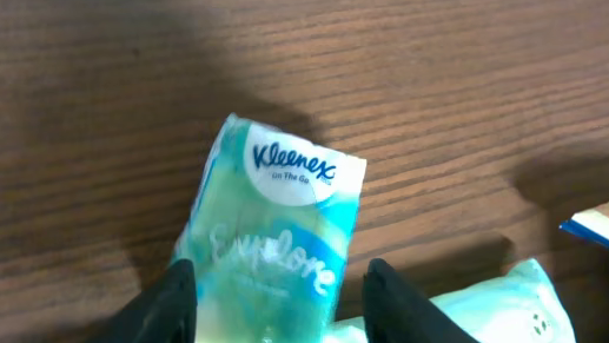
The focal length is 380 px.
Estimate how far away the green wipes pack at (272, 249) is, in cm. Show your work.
True size ≈ 5.0 cm
Endpoints: (186, 227), (343, 268)
Apparent size = √((343 - 186)² + (268 - 227)²) = 162 px
Distance = focal length × true size / apparent size = 380 × 5.0 / 162 = 11.7 cm
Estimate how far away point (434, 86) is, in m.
0.190
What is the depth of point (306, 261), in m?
0.114
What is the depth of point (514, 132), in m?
0.201
